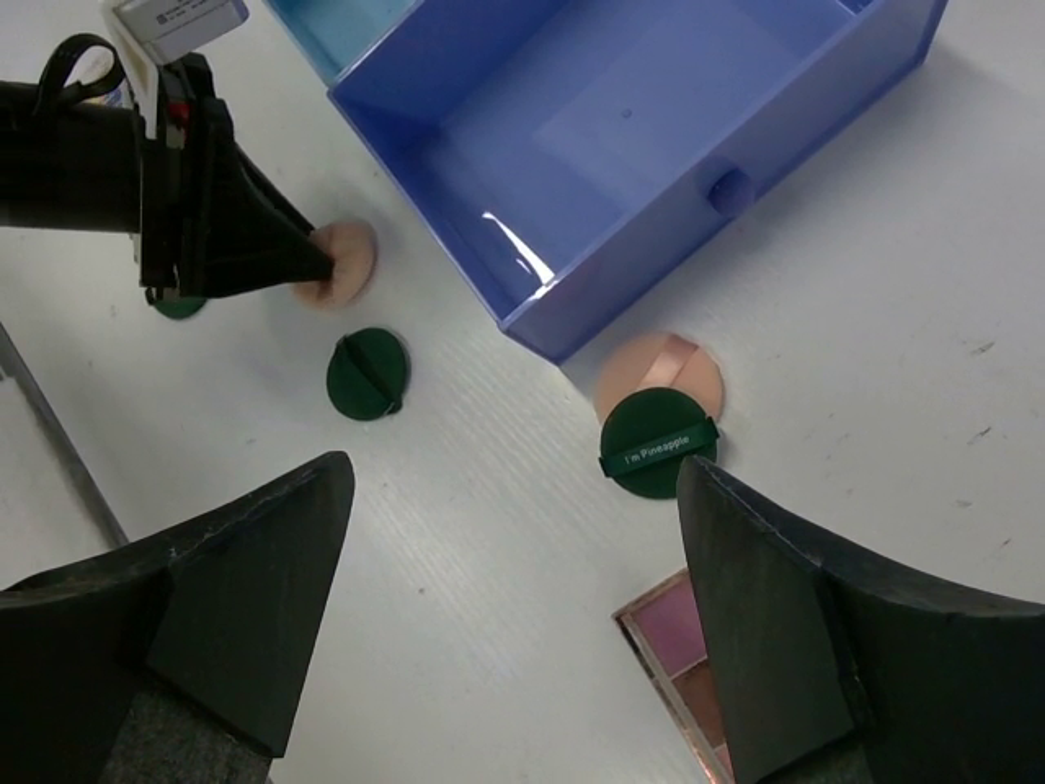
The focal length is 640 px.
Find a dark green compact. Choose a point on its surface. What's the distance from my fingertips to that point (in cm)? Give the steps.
Where the fingertips would meet: pixel (511, 470), depth ≈ 14.9 cm
Dark green compact: pixel (658, 425), depth ≈ 28.5 cm
Forward = object depth - fingertip depth = 28.5 - 14.9 = 13.6 cm
Right of the fingertips ≈ 6.0 cm
Down from the fingertips ≈ -0.2 cm
Distance = sqrt(forward^2 + right^2 + down^2) = sqrt(13.6^2 + 6.0^2 + (-0.2)^2) = 14.9 cm
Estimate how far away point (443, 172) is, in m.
0.37
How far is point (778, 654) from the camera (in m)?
0.09
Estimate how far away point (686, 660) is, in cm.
27.8
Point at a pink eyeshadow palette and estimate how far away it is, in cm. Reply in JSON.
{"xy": [662, 629], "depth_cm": 28.4}
